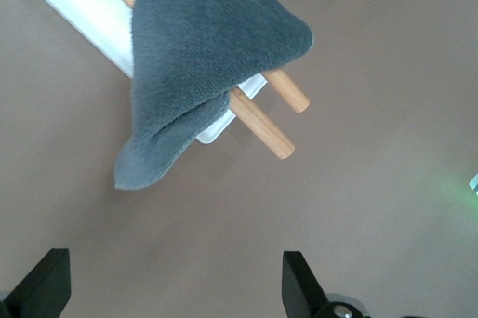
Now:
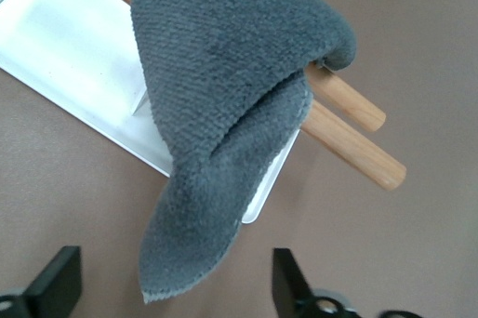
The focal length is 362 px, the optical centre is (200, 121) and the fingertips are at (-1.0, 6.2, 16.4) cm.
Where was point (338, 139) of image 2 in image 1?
[253, 124]
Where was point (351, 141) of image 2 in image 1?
[260, 127]
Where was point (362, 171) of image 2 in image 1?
[265, 145]
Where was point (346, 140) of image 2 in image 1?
[257, 126]
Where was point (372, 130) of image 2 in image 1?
[296, 112]
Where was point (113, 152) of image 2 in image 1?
[117, 74]
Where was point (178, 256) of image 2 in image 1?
[132, 174]
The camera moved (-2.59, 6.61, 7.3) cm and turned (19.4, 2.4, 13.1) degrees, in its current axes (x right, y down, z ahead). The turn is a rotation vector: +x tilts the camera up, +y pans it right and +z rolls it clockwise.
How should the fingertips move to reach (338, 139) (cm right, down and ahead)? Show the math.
In image 1: (253, 124)
Lens distortion: small
Corrected for the turn = (253, 124) rotated by (-19.4, -2.4, -13.1) degrees = (254, 239)
Shift in y = 239 - 139 = 100 px
Pixels from centre = 239 - 121 = 118 px
Depth = (focal length * move down - pixels from centre * move ahead) / shift = (362 * 6.61 - 118 * 7.3) / 100 = (2392.82 - 861.4) / 100 = 1531.42 / 100 = 15.3 cm
Right of the camera = (x - centre x) * depth / focal length = (338 - 200) * 15.3 / 362 = 5.8 cm
Down from the camera = (y - centre y) * depth / focal length = (139 - 121) * 15.3 / 362 = 0.8 cm
Offset = (right, down, depth) - fingertips = (5.8, 0.8, 15.3) - (-1.0, 6.2, 16.4) = (6.8, -5.4, -1.1) cm
Between the fingers? no
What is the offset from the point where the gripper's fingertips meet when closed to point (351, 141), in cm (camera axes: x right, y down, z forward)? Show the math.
In image 1: (260, 127)
Lens distortion: small
Corrected for the turn = (260, 127) rotated by (-19.4, -2.4, -13.1) degrees = (262, 240)
Shift in y = 240 - 141 = 99 px
Pixels from centre = 240 - 121 = 119 px
Depth = (focal length * move down - pixels from centre * move ahead) / shift = (362 * 6.61 - 119 * 7.3) / 99 = (2392.82 - 868.7) / 99 = 1524.12 / 99 = 15.4 cm
Right of the camera = (x - centre x) * depth / focal length = (351 - 200) * 15.4 / 362 = 6.4 cm
Down from the camera = (y - centre y) * depth / focal length = (141 - 121) * 15.4 / 362 = 0.9 cm
Offset = (right, down, depth) - fingertips = (6.4, 0.9, 15.4) - (-1.0, 6.2, 16.4) = (7.4, -5.3, -1.0) cm
Between the fingers? no
